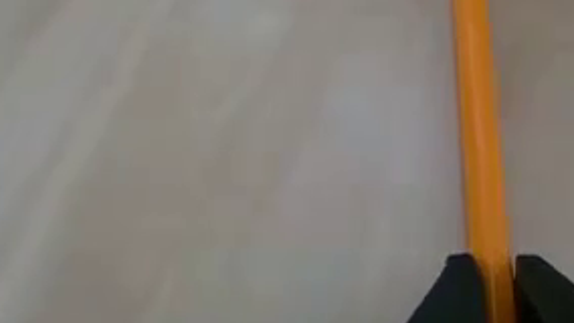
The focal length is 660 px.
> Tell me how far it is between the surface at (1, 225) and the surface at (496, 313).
0.076 m.
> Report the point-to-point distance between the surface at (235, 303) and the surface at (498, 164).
0.046 m.
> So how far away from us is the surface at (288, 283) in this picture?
0.099 m.
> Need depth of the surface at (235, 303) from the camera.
0.099 m.
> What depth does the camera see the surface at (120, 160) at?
0.113 m.
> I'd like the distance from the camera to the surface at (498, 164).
0.102 m.
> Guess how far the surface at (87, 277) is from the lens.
0.105 m.
